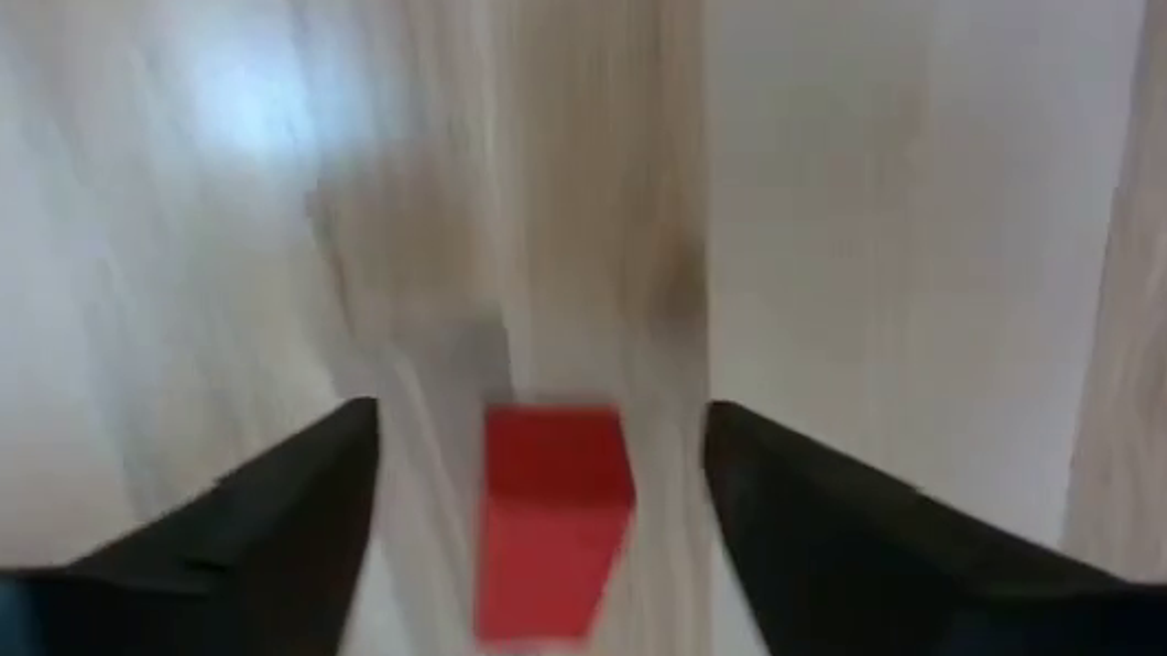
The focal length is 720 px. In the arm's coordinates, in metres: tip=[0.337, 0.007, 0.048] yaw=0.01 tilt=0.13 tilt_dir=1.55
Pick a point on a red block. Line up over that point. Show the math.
Red block: pixel (547, 500)
Spot straight below the gripper: (527, 350)
Gap right in the picture ≈ 0.002 m
Gap up in the picture ≈ -0.019 m
Picture right, in the arm's axes = (cos(yaw), sin(yaw)) = (cos(0.01), sin(0.01)) = (1.000, 0.010)
Picture up, in the arm's axes = (-sin(yaw), cos(yaw)) = (-0.010, 1.000)
Move = gap right · picture right + gap up · picture up = 0.002 · (1.000, 0.010) + (-0.019) · (-0.010, 1.000) = (0.002, -0.019) m
New position = tip + move = (0.337, 0.007) + (0.002, -0.019) = (0.339, -0.012) m
Length of the move = √(0.002² + (-0.019)²) = 0.019 m
Already lined up (within 0.02 m)? 0.019 < 0.02, so yes
